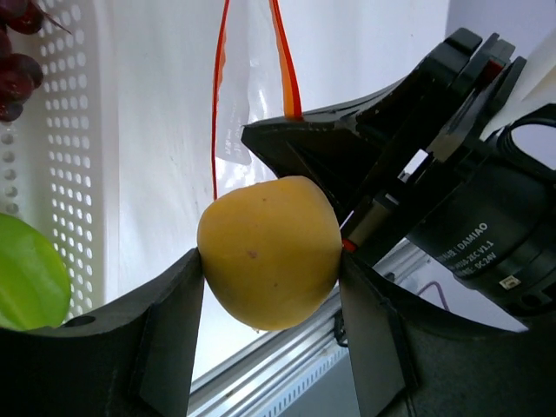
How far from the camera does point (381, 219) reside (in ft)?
0.45

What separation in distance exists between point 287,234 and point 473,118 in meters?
0.07

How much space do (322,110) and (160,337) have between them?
13.3cm

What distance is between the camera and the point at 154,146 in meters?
0.30

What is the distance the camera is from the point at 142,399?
69 millimetres

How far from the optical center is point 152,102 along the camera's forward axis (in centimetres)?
28.6

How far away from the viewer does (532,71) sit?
10.3cm

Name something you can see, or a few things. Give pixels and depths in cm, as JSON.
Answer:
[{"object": "round yellow fruit", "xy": [270, 252], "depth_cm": 11.9}, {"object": "zipper", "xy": [215, 104], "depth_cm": 32.8}]

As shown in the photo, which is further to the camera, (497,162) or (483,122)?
(497,162)

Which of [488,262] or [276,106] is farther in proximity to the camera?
[276,106]

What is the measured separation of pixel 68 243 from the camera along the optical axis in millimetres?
231

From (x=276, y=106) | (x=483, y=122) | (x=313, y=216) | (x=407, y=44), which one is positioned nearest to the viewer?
(x=483, y=122)

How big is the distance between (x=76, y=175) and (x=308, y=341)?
45.2 cm

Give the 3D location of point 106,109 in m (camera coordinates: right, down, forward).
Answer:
(-0.095, -0.056, 0.185)

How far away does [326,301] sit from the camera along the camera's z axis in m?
0.57

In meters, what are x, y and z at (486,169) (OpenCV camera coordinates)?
(0.078, -0.016, 0.126)

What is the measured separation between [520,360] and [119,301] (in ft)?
0.27

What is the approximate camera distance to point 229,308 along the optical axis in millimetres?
132
